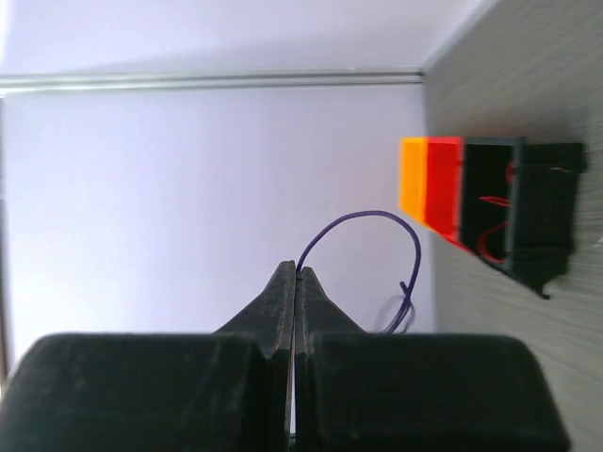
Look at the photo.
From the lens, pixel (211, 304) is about 83 centimetres away.
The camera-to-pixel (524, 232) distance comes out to 39 centimetres.
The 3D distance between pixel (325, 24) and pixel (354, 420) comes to 71 centimetres.
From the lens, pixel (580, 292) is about 38 centimetres away.
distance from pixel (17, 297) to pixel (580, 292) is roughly 101 centimetres
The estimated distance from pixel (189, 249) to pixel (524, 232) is 65 centimetres.
